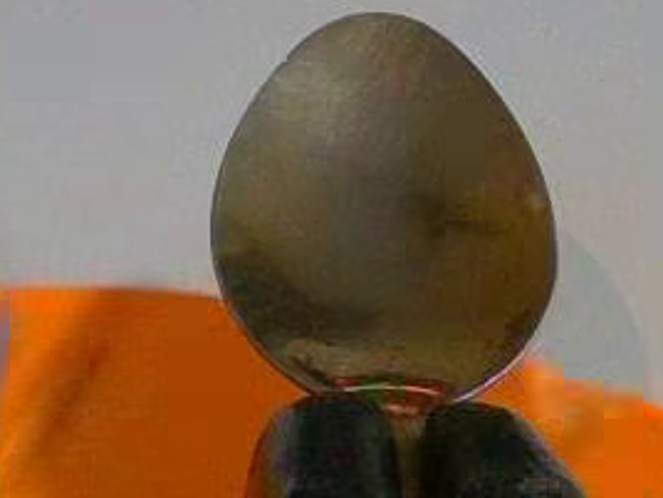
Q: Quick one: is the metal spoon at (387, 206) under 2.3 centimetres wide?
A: no
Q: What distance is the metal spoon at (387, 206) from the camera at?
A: 12.1 centimetres
